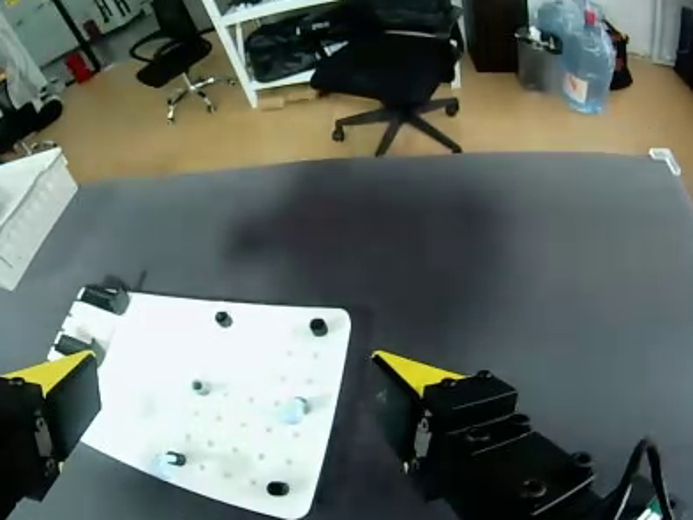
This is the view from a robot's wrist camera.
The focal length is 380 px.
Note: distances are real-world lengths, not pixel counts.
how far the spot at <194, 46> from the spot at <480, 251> About 230.6 centimetres apart.
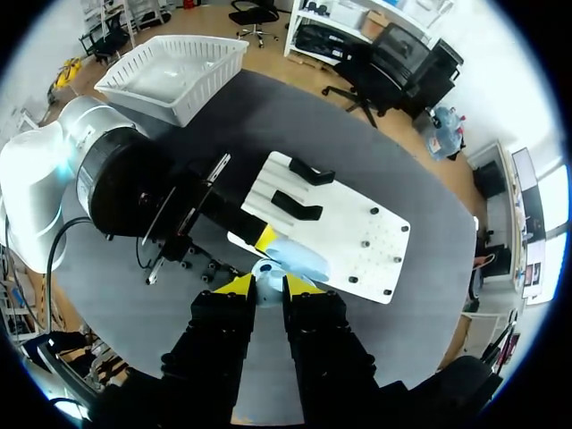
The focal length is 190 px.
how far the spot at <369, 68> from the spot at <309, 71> About 62.2 centimetres apart.
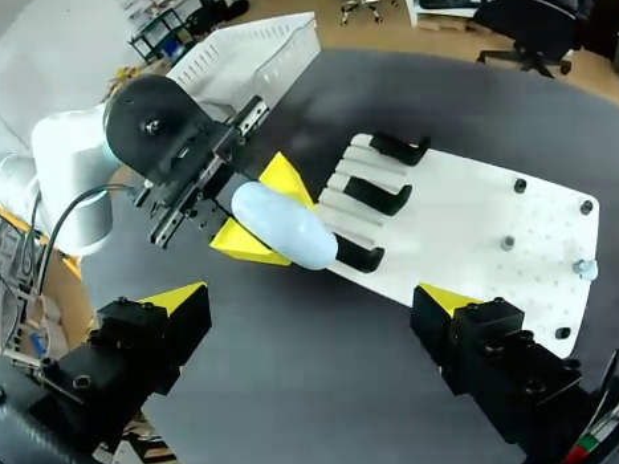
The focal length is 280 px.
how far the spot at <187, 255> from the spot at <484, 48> About 184.3 centimetres apart.
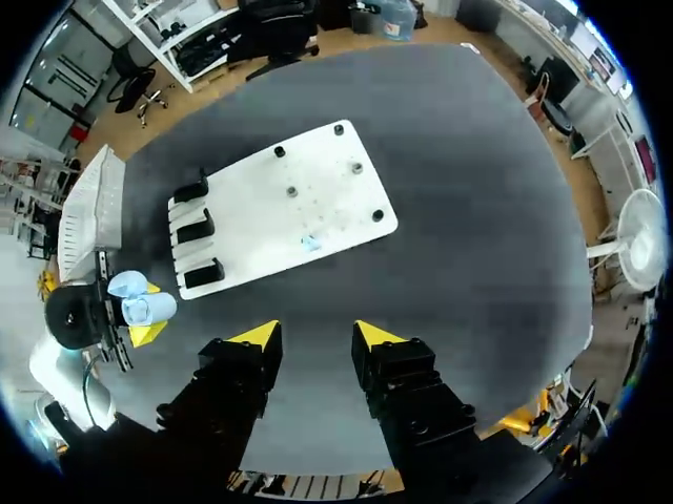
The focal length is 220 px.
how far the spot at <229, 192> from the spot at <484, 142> About 36.9 centimetres apart.
